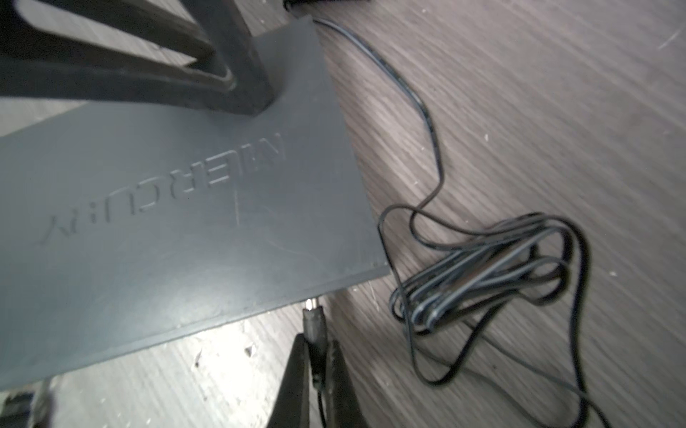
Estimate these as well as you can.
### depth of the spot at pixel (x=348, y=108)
roughly 12 cm

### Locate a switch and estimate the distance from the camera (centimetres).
(x=186, y=222), 10 cm

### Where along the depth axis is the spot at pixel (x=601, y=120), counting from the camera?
roughly 10 cm

